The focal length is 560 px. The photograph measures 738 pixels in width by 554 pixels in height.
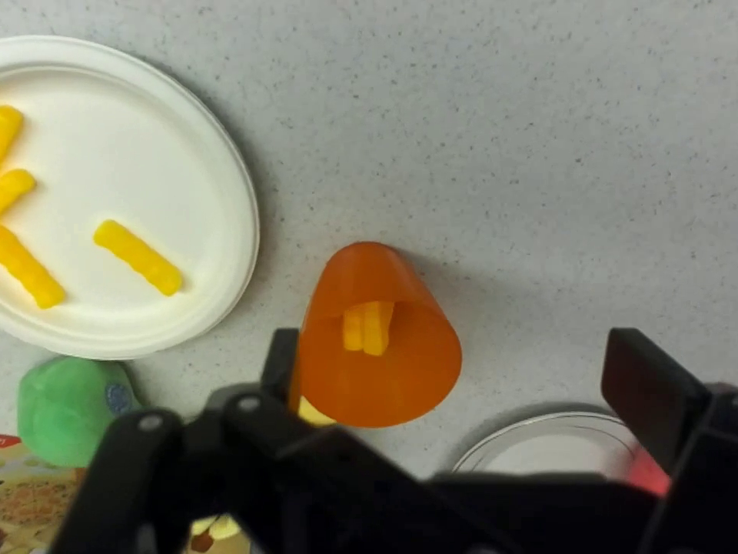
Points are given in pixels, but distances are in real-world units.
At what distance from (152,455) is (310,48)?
21.8 cm

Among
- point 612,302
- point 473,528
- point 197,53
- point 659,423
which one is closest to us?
point 473,528

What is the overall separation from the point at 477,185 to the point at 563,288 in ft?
0.303

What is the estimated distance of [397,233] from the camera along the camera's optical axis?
1.051 feet

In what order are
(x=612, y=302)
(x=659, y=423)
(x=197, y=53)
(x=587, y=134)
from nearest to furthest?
(x=659, y=423) → (x=197, y=53) → (x=587, y=134) → (x=612, y=302)

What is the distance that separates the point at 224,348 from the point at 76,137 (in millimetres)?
150

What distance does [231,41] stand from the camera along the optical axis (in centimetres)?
26.0

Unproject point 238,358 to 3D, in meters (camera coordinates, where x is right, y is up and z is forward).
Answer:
(-0.083, -0.052, 0.356)

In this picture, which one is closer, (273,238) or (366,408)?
(366,408)

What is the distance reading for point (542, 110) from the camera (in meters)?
0.290

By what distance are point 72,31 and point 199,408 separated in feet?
0.770

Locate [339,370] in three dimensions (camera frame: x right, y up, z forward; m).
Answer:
(-0.015, -0.046, 0.276)

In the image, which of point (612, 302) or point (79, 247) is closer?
point (79, 247)

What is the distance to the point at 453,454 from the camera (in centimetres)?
42.1

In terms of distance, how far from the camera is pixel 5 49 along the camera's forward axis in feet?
0.774

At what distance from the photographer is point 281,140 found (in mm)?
286

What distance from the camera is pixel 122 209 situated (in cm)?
29.3

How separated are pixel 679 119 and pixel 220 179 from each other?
238mm

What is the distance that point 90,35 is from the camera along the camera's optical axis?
9.98 inches

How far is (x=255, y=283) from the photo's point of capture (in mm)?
330

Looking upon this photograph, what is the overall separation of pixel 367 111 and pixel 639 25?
134 millimetres

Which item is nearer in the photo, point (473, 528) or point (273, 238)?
point (473, 528)

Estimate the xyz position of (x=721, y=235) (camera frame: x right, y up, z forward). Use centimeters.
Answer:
(20.4, 2.4, 33.9)
